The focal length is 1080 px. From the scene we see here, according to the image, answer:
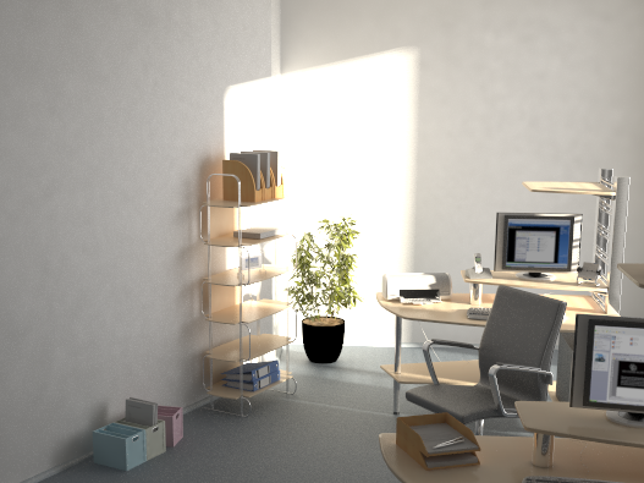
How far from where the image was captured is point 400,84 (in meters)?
8.42

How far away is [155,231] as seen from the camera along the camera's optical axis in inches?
262

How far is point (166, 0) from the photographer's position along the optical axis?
656 centimetres

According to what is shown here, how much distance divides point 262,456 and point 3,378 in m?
1.60

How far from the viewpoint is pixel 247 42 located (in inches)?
290

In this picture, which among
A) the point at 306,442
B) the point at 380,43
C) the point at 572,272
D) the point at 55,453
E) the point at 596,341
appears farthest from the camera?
the point at 380,43

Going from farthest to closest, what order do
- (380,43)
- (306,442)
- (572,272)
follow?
1. (380,43)
2. (572,272)
3. (306,442)

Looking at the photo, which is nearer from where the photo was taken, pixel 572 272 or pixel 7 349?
pixel 7 349

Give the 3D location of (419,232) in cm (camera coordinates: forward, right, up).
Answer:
(861, 76, 6)

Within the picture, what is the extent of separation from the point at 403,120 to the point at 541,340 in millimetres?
3178

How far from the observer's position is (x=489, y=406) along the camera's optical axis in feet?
18.2

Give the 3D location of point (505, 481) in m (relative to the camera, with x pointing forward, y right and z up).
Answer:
(4.08, 0.69, -0.90)

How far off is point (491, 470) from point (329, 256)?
404 cm

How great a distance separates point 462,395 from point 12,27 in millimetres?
2987

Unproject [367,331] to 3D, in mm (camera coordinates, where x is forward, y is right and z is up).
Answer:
(8759, 362, -731)

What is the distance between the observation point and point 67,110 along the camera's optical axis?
19.3 feet

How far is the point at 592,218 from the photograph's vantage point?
8.53m

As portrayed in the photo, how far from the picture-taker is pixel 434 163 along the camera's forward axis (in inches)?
335

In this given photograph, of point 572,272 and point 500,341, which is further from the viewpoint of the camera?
point 572,272

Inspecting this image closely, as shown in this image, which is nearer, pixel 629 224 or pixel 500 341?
pixel 500 341

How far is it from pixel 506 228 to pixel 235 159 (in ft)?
5.81

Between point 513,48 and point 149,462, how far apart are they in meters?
4.24

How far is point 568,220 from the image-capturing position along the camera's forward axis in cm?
690
